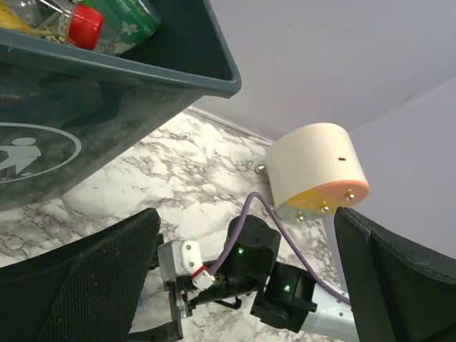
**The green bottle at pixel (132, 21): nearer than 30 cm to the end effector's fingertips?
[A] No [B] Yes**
[B] Yes

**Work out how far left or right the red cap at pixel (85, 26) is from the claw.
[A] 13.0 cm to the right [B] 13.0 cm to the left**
[B] 13.0 cm to the left

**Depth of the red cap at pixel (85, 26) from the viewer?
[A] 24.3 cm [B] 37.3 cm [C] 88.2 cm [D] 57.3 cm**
[A] 24.3 cm

